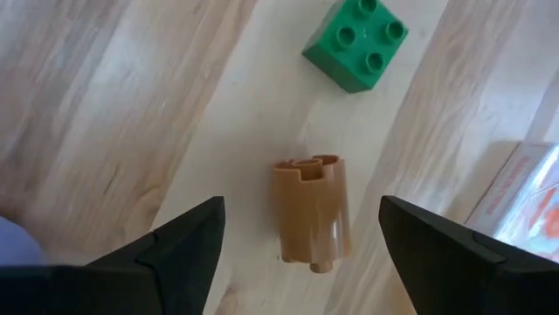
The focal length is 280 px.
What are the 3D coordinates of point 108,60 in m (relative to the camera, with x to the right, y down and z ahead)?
(-0.062, -0.036, 0.101)

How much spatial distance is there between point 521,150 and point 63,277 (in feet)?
0.702

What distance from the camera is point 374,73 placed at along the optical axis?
0.111 m

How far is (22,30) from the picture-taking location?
92 millimetres

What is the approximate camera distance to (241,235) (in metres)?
0.125

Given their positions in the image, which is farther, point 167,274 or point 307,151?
point 307,151

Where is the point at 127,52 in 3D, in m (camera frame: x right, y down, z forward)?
(-0.056, -0.039, 0.102)

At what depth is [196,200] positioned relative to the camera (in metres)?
0.117

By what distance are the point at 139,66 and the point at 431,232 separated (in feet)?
0.365

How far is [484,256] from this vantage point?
0.061 m

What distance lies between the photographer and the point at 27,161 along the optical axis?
9.8 centimetres

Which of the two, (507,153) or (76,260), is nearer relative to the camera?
(76,260)

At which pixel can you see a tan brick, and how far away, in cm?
(312, 210), 10.5 cm

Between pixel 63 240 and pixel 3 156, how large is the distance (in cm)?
3.5

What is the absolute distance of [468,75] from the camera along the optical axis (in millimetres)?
145

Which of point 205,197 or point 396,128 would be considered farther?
point 396,128

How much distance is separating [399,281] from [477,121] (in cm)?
9.7

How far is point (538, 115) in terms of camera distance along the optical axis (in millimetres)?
164

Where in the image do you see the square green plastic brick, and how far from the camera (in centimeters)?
[357, 42], 10.8 centimeters
